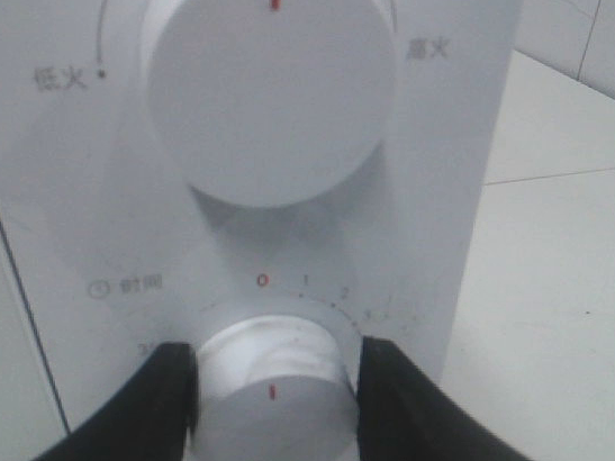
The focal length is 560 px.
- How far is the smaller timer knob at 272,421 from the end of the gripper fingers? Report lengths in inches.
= 0.3
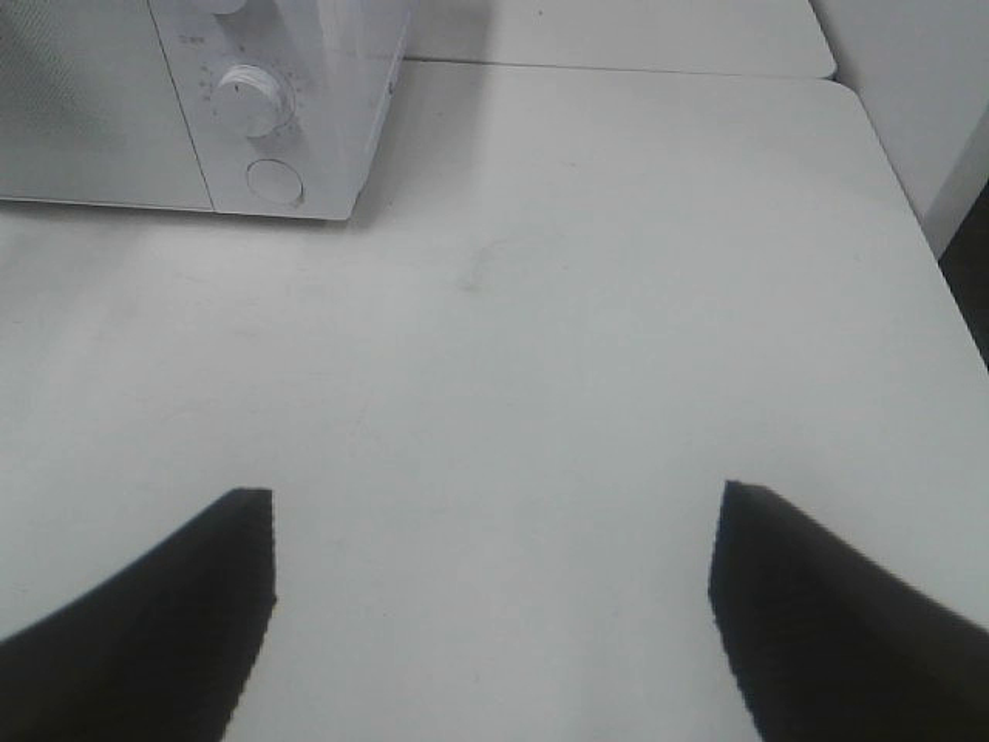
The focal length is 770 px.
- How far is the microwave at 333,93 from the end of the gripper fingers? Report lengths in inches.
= 15.2
